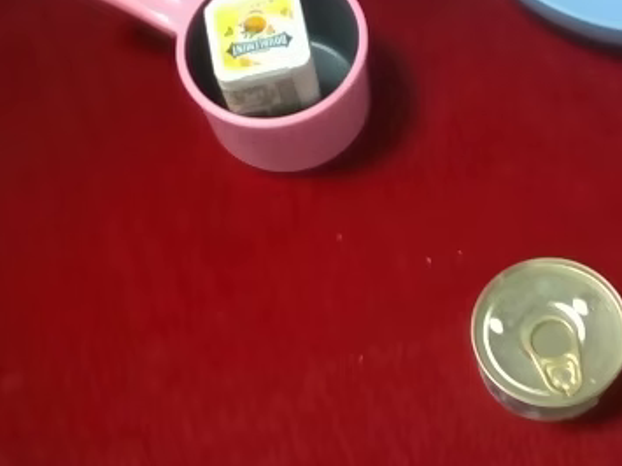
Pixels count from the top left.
range the spot at pixel [195, 221] to the carton near [261, 39] = 93 millimeters
depth at the carton near [261, 39] = 480 millimeters
depth to the spot at pixel [181, 219] = 515 millimeters
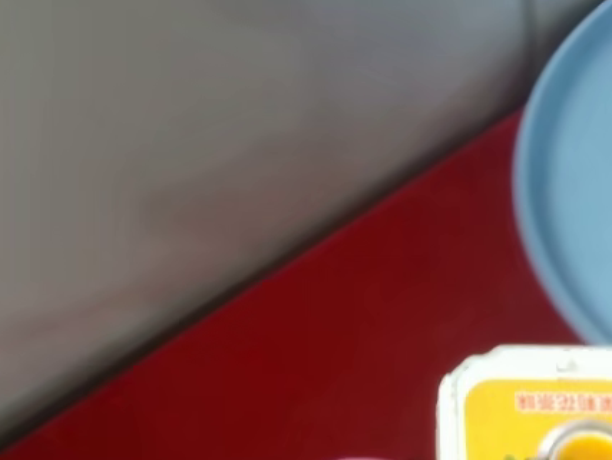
range the spot at pixel [502, 205] to the spot at pixel [291, 361] = 114 millimeters
depth at the spot at pixel [232, 439] = 373 millimeters
depth to the spot at pixel [241, 139] = 354 millimeters
